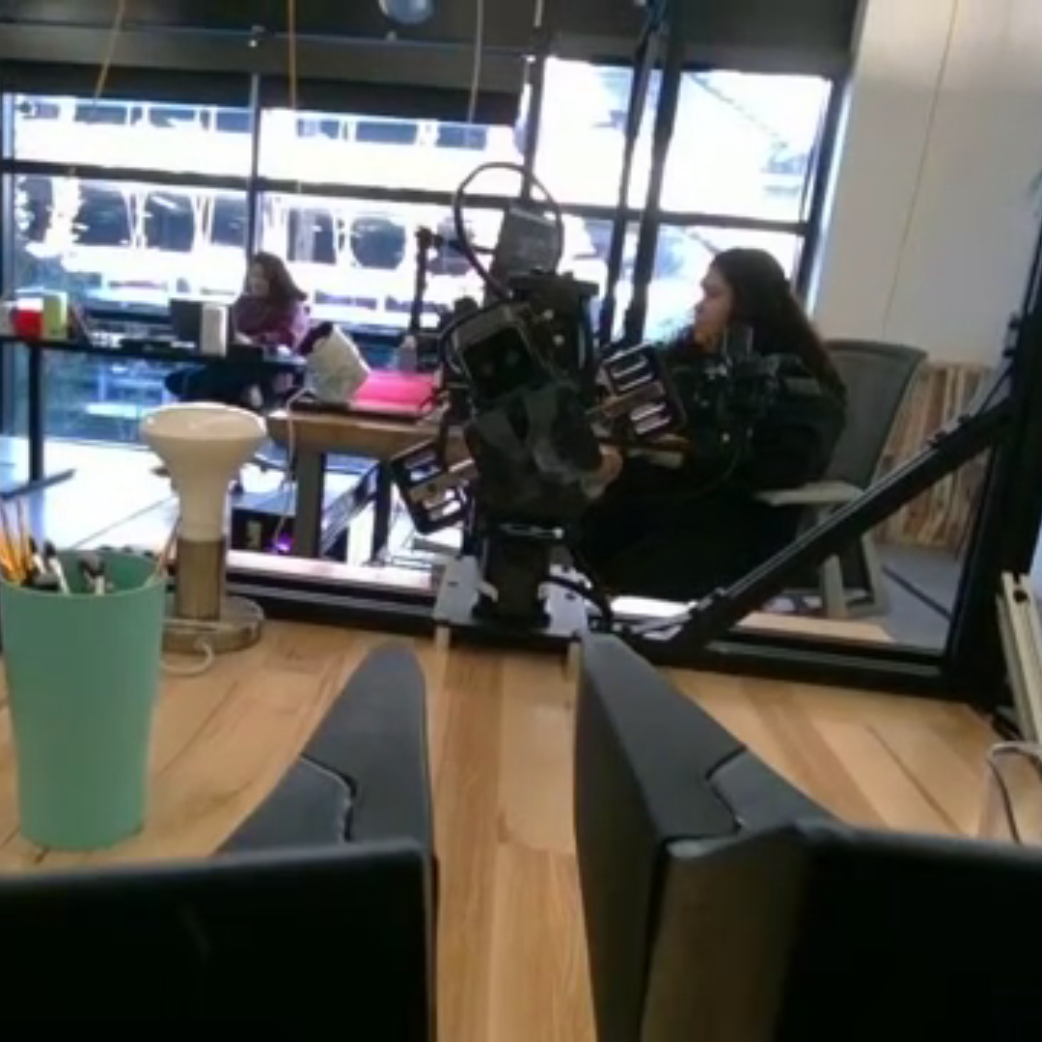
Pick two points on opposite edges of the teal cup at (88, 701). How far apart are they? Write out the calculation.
Real size ≈ 6.4 cm
Opposite edges: (10, 701), (151, 701)
Size in pixels = 151 - 10 = 141 px
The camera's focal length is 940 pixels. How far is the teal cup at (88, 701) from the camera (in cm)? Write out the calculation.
Distance from the camera = focal length · real size / size in pixels = 940 · 6.4 / 141 = 42.7 cm
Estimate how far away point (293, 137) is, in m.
4.384
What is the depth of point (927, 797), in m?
0.579
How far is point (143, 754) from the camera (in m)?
0.462
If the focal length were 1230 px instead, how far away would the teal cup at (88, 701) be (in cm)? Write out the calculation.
Distance from the camera = focal length · real size / size in pixels = 1230 · 6.4 / 141 = 55.8 cm
